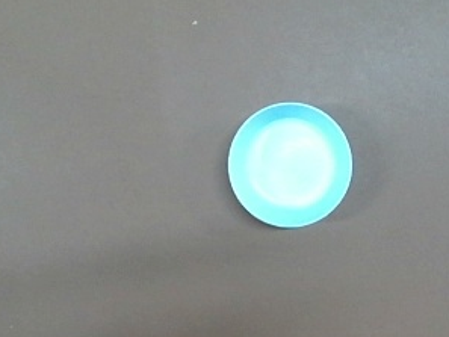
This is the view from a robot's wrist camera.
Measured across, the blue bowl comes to 12.3 cm.
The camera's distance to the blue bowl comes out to 60.6 cm.
